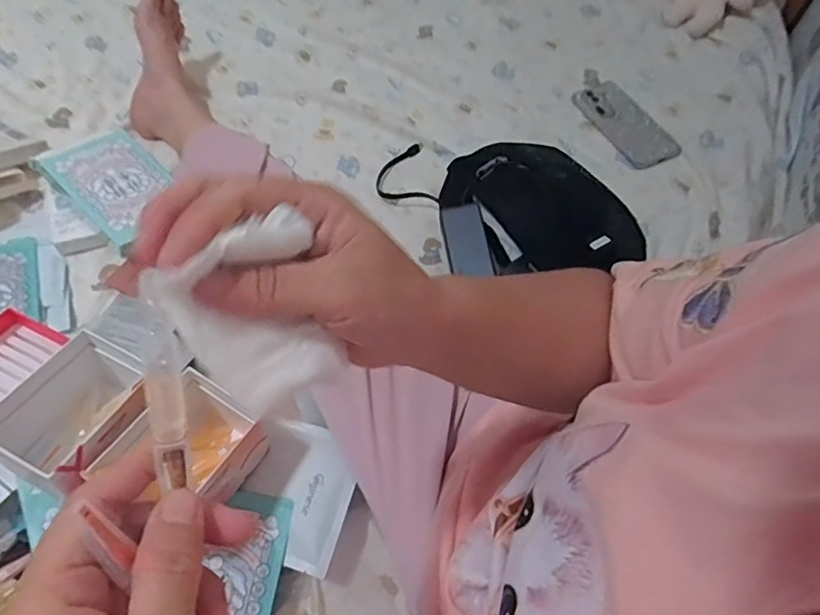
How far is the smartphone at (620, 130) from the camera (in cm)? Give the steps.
Edge pixels: (584, 85), (662, 162)
Real size parallel to the image plane ≈ 16.4 cm
Size in the image = √((662 - 584)² + (162 - 85)²) = 110 px
Focal length ≈ 570 px
Depth = focal length × real size / size in the image = 570 × 16.4 / 110 = 85.0 cm
